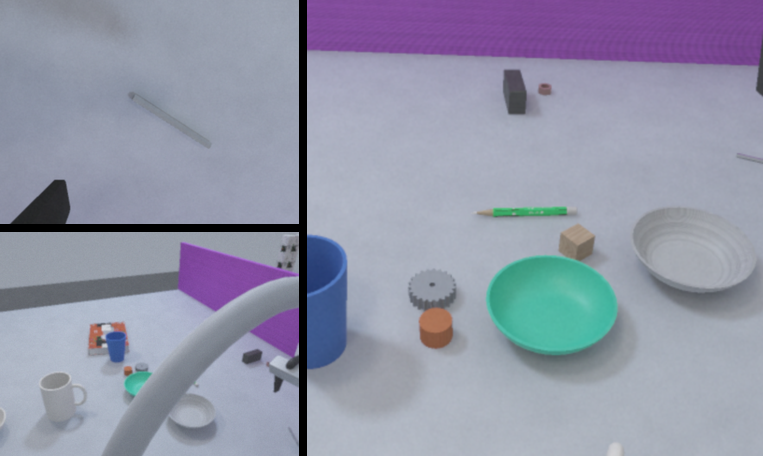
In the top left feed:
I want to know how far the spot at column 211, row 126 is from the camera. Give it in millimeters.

Approximately 262mm.

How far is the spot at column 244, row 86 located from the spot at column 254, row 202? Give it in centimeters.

Estimated: 11.6cm.

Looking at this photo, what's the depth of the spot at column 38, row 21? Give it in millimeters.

237mm, roughly.

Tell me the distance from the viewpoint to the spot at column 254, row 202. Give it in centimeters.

Maybe 29.2cm.

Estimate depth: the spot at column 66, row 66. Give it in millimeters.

About 251mm from the camera.

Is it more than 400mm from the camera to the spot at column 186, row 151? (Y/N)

N

